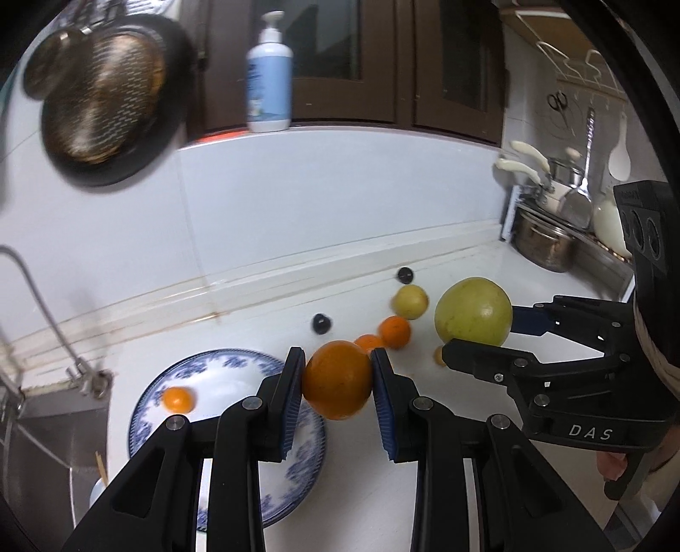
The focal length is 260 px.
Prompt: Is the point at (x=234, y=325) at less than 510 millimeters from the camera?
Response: Yes.

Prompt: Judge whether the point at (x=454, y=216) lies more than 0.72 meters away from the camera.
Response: No.

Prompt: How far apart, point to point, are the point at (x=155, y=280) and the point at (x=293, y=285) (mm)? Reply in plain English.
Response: The actual distance between the point at (x=155, y=280) and the point at (x=293, y=285) is close to 216 millimeters.

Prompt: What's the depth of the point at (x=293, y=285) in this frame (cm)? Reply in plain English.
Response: The range from the camera to the point at (x=293, y=285) is 41 centimeters.

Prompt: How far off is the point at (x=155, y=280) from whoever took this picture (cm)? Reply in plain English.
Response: Seen from the camera, the point at (x=155, y=280) lies at a depth of 31 centimeters.

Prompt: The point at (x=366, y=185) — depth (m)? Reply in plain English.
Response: The depth of the point at (x=366, y=185) is 0.39 meters.

